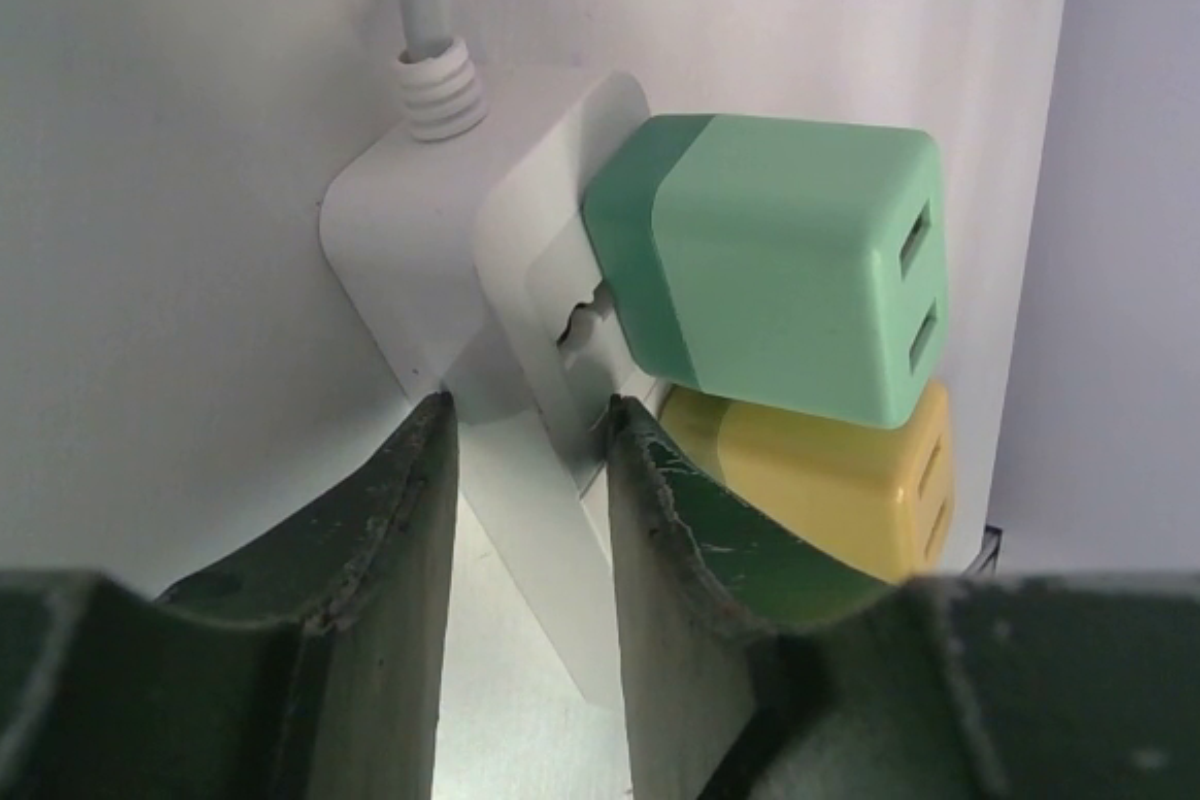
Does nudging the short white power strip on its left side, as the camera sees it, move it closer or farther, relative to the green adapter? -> Closer.
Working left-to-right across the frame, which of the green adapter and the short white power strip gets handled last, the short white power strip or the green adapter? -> The green adapter.
